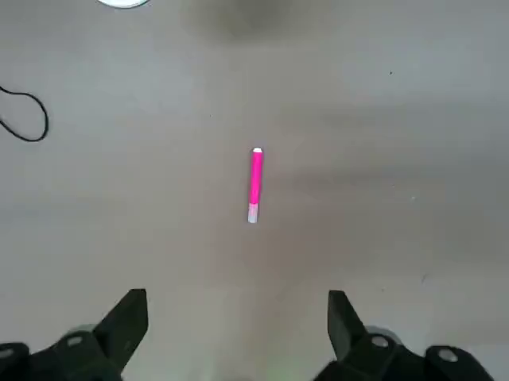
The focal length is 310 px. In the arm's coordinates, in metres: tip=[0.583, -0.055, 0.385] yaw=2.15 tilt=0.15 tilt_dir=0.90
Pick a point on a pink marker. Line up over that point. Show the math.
Pink marker: at (257, 158)
Going straight down, the gripper lands at: (244, 164)
Offset right in the picture ≈ 0.022 m
Offset up in the picture ≈ 0.012 m
Picture right, in the arm's axes = (cos(yaw), sin(yaw)) = (cos(2.15), sin(2.15)) = (-0.547, 0.837)
Picture up, in the arm's axes = (-sin(yaw), cos(yaw)) = (-0.837, -0.547)
Move = offset right * picture right + offset up * picture up = 0.022 * (-0.547, 0.837) + 0.012 * (-0.837, -0.547) = (-0.022, 0.012) m
New position = tip + move = (0.583, -0.055) + (-0.022, 0.012) = (0.561, -0.043) m
Distance to move = sqrt((-0.022)^2 + 0.012^2) = 0.025 m
Lined up before the move (within 0.02 m)? 0.025 >= 0.02, so no
